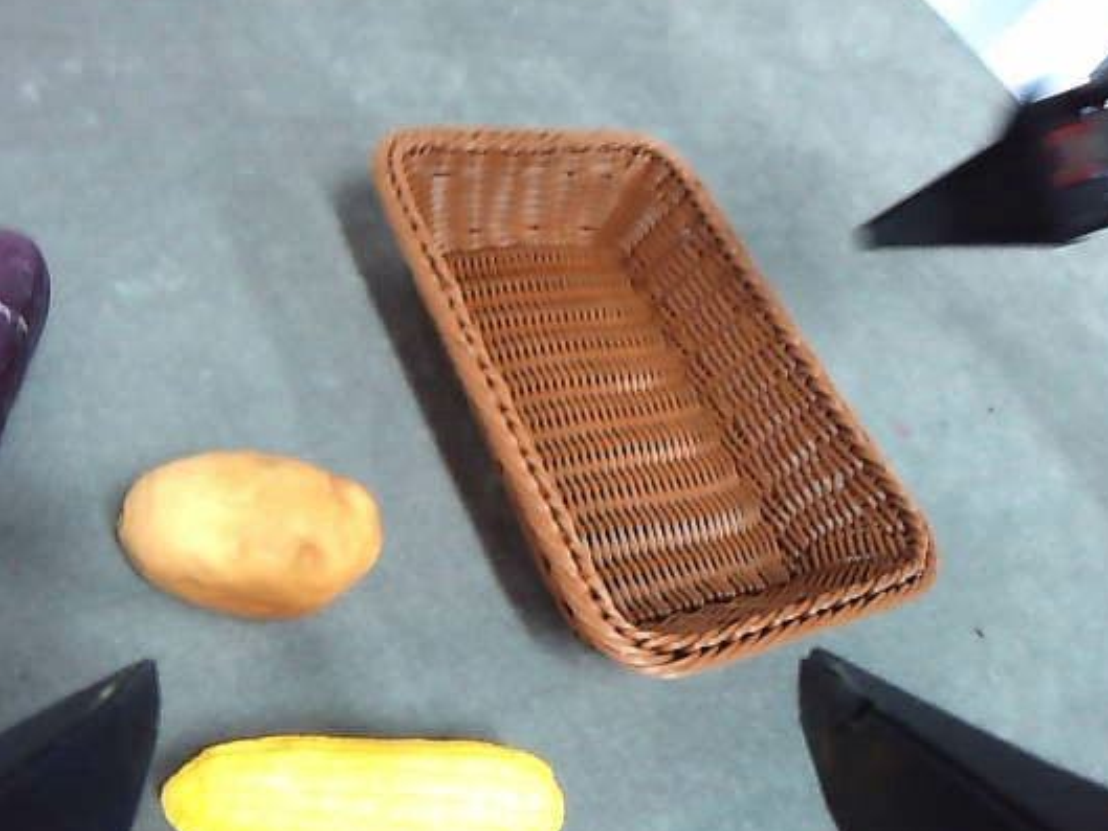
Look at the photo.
Query: Let me check the distance from the basket seen at x=711, y=511 to the corn seen at x=292, y=800. Give it in mm.
Result: They're about 260 mm apart.
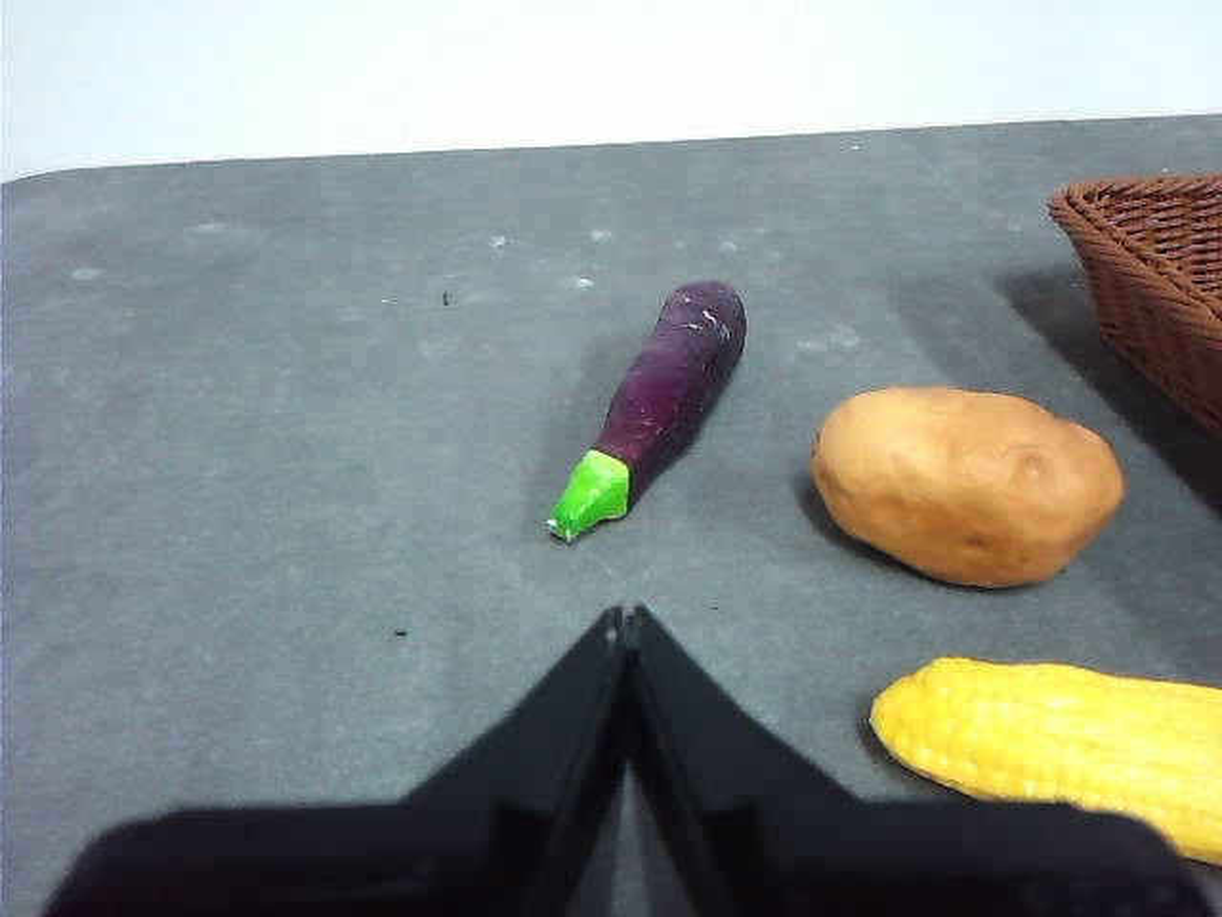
Query: Let me check the distance from the eggplant seen at x=676, y=377 to the basket seen at x=1117, y=239. Give it in mm.
Result: They're about 199 mm apart.
